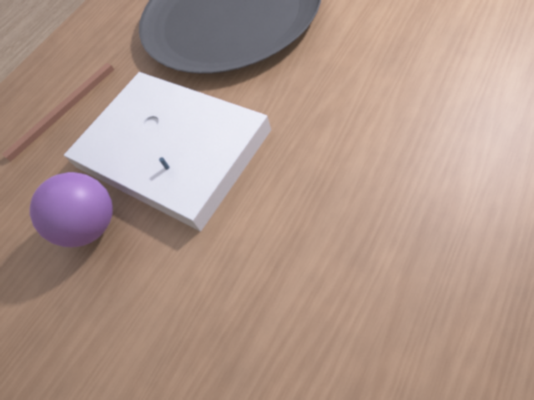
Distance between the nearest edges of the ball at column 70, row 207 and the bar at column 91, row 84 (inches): 4.8
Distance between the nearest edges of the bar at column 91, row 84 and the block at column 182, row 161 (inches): 2.5
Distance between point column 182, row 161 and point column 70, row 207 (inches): 4.1
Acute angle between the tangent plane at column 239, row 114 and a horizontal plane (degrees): 0
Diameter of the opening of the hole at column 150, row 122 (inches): 0.7
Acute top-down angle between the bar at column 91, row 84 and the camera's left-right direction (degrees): 51
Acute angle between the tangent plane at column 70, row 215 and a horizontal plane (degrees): 50
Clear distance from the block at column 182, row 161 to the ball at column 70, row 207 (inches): 0.5
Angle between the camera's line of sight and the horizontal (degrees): 58
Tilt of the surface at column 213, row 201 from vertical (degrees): 0
